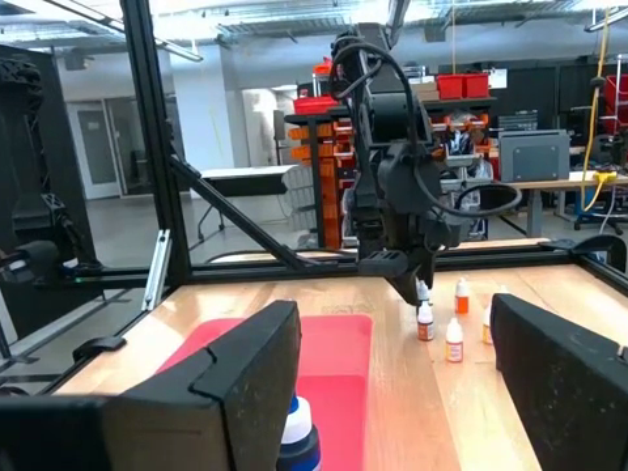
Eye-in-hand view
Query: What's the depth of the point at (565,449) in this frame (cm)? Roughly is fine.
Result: 7
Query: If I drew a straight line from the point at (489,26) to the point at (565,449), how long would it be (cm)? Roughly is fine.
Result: 493
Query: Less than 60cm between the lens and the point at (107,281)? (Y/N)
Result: N.
